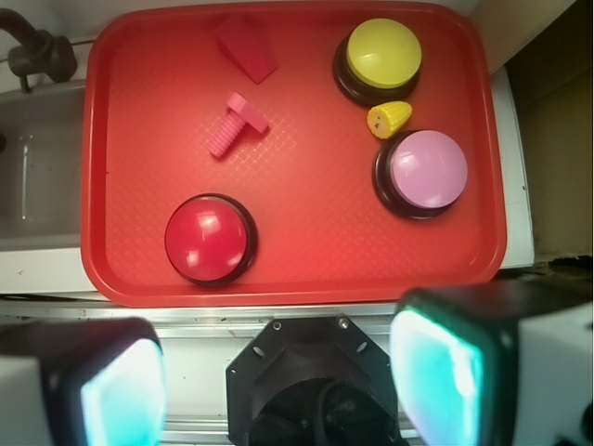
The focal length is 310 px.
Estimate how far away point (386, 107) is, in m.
0.28
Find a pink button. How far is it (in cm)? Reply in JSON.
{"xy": [425, 171], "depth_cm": 27.1}
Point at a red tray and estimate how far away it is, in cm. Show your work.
Location: (305, 251)
Edges: (83, 159), (496, 145)
Size in the image = sqrt((496 - 83)^2 + (159 - 145)^2) = 413 px
True size: about 41.3 cm
Distance = focal length * true size / size in the image = 310 * 41.3 / 413 = 31.0 cm
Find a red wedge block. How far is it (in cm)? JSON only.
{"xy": [245, 46], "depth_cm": 30.1}
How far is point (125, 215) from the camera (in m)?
0.29
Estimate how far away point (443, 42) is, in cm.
31.8
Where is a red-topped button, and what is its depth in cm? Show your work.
Location: (211, 237)
Edges: (165, 239), (256, 239)
Size in the image = 256 - 165 = 91 px
True size: about 7.9 cm
Distance = focal length * true size / size in the image = 310 * 7.9 / 91 = 26.9 cm
